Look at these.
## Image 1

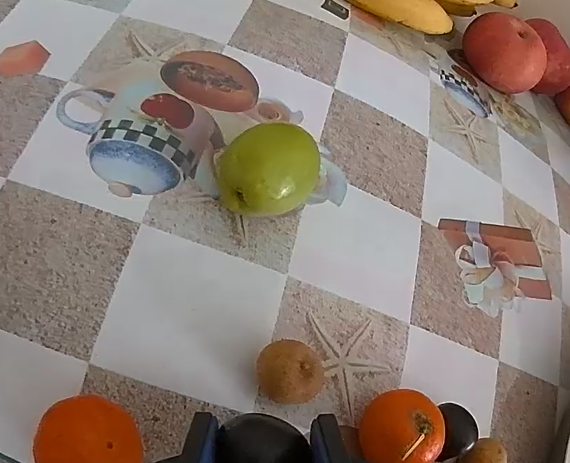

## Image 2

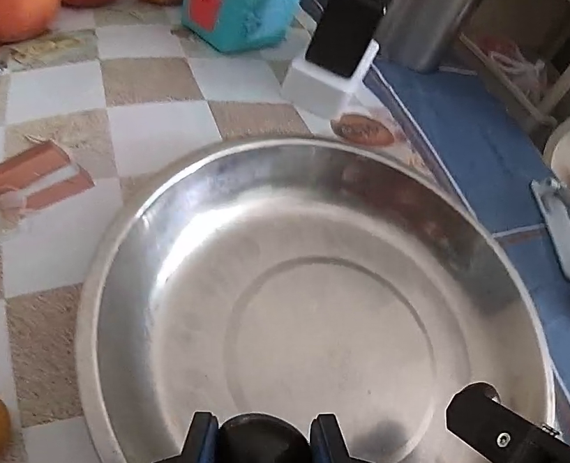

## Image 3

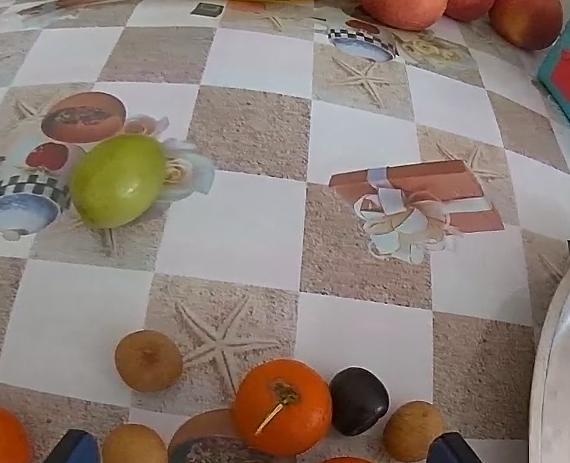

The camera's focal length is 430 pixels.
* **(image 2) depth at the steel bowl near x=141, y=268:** 175 mm
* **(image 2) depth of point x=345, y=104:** 302 mm
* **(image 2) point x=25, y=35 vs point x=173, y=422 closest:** Point x=173, y=422
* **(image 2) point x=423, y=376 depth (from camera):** 206 mm
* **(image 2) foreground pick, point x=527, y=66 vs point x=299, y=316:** Point x=299, y=316
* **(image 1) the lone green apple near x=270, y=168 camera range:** 165 mm
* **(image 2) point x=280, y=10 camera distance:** 313 mm
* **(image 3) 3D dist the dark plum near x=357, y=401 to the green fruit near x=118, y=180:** 133 mm
